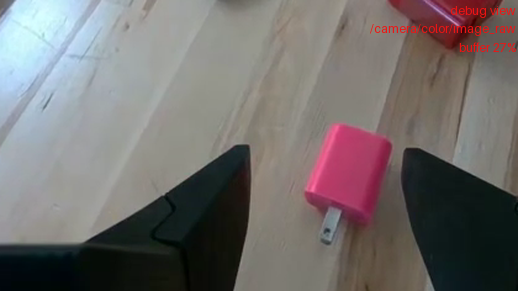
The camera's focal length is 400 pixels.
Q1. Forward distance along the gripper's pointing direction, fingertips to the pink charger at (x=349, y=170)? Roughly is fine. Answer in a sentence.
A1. The forward offset of the pink charger at (x=349, y=170) from the gripper's fingertips along the approach axis is 7cm.

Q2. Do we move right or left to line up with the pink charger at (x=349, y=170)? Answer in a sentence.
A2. Compared with the jaws, the pink charger at (x=349, y=170) is off to the right.

